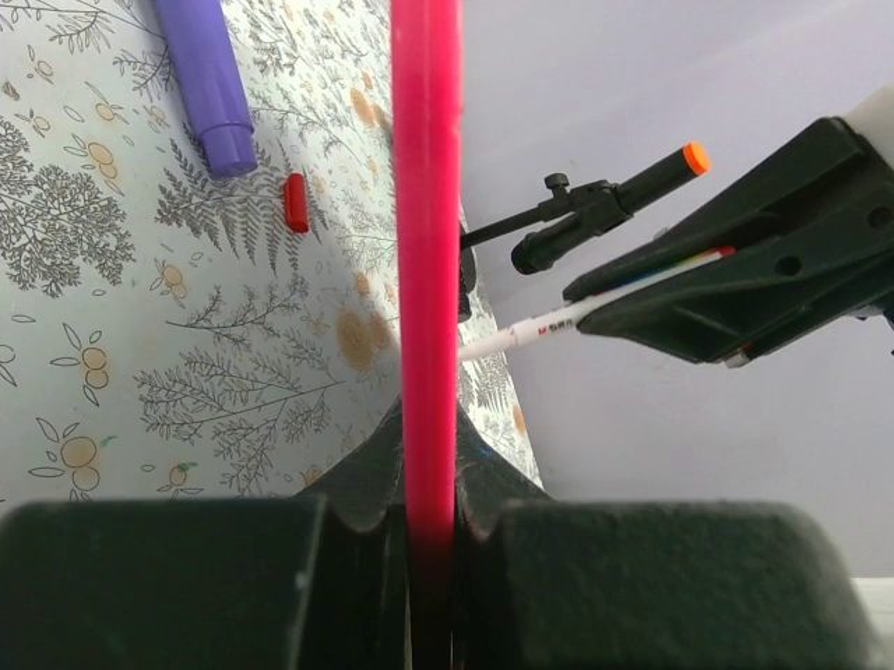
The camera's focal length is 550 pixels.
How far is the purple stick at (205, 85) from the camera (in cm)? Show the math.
True size ≈ 3.1 cm
Opposite edges: (182, 92), (239, 76)
Size in the image = √((239 − 182)² + (92 − 76)²) = 59 px
Depth = focal length × true size ÷ size in the image = 550 × 3.1 ÷ 59 = 28.9 cm
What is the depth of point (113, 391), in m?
0.213
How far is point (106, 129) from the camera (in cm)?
24.6
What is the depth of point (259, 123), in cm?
36.0
